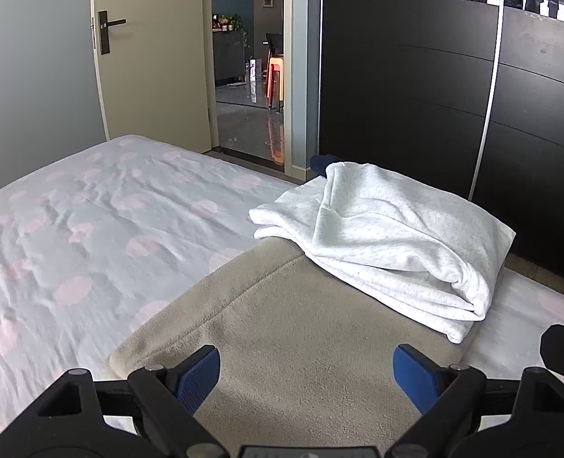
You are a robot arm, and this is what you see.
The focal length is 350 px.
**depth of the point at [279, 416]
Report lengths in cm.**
21.2 cm

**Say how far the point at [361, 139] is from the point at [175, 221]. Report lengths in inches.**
51.3 in

